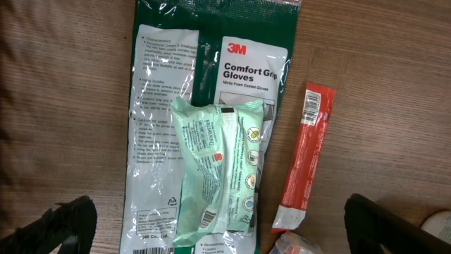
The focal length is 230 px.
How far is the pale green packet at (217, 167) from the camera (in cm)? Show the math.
Actual size ≈ 10.8 cm
Edge pixels: (217, 105), (217, 232)
Size in the image = 232 − 105 = 127 px
Distance from the camera = focal length × actual size / size in the image = 230 × 10.8 / 127 = 19.6 cm
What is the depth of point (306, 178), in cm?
22.3
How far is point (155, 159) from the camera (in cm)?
19.7
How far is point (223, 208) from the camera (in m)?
0.19
